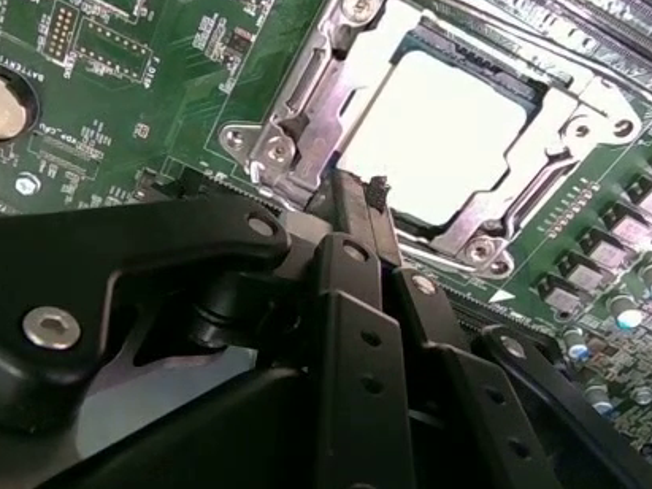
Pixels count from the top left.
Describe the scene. A black robotic gripper with several jointed fingers reaches over a green circuit board. In front of its fingertips is a metal-framed processor socket with a bright, overexposed square surface inside. Small electronic components and a round coin battery are visible elsewhere on the board.
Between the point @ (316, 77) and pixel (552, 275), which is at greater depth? Pixel (552, 275).
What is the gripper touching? Its fingertips are at the near edge of the metal processor socket frame, but it's unclear whether they are touching or gripping it.
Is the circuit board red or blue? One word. Green
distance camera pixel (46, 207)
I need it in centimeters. 20.1 centimetres.
